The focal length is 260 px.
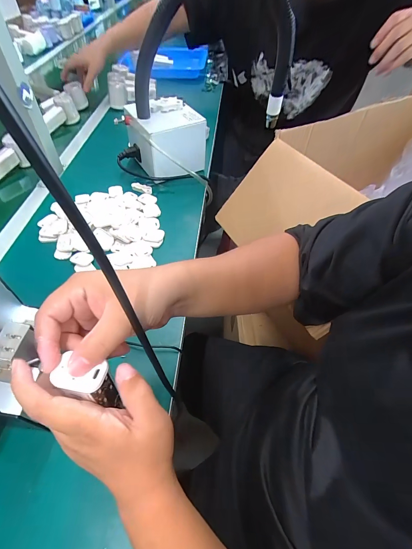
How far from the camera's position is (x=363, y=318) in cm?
25.1

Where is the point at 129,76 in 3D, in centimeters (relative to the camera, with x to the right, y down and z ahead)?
(-25.6, -60.1, 94.8)

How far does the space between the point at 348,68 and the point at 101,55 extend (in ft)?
2.292

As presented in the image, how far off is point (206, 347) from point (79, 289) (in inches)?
12.91

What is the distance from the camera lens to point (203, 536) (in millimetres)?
169

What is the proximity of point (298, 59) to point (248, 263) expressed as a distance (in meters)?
0.694

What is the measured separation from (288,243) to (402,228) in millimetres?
121

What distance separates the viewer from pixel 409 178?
2.270 ft

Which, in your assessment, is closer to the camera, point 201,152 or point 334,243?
point 334,243

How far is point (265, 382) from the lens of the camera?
1.400ft

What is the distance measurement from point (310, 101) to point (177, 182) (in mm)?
470

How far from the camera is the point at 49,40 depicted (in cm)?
141.7

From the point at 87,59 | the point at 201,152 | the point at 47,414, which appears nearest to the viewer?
the point at 47,414

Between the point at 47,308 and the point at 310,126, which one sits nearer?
the point at 47,308

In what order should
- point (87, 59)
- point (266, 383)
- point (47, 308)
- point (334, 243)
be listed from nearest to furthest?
point (47, 308) → point (334, 243) → point (266, 383) → point (87, 59)

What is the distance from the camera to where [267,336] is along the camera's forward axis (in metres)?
0.658

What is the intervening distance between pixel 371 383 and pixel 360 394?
0.048 ft

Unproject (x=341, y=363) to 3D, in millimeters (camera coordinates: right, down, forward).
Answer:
(131, 93, 259)

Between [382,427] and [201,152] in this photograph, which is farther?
[201,152]

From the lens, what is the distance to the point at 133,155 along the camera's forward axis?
25.09 inches

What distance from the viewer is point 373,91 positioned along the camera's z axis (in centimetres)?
89.2

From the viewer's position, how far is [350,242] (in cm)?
28.1

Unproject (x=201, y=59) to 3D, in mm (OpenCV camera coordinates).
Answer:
(-34, -798, 1200)
